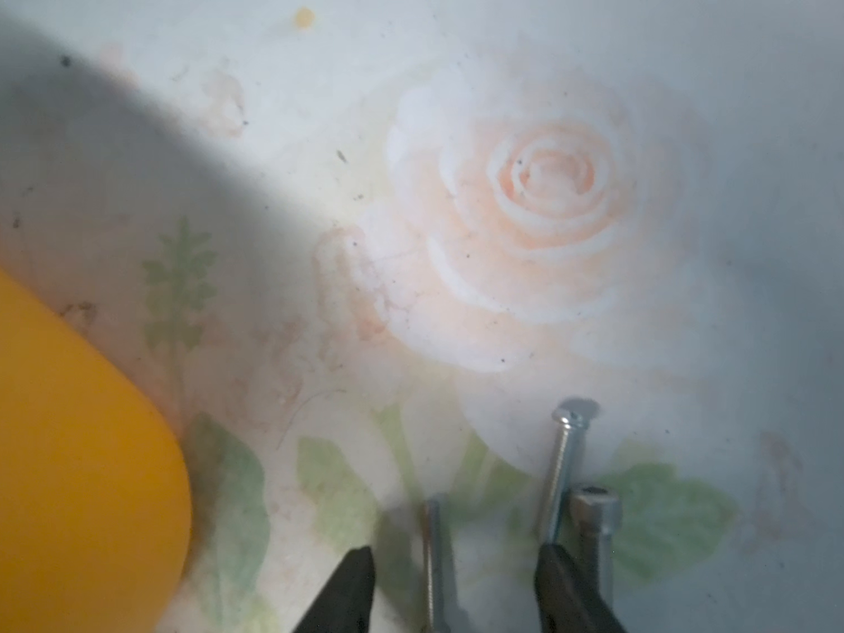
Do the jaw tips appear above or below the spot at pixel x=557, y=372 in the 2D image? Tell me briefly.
The jaw tips appear below the spot at pixel x=557, y=372 in the 2D image.
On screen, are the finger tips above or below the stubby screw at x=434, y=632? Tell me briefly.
The finger tips appear above the stubby screw at x=434, y=632 in the image.
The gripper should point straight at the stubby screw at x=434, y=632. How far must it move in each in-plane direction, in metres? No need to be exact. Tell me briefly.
Shift 0.00 m to the left and 0.02 m down.
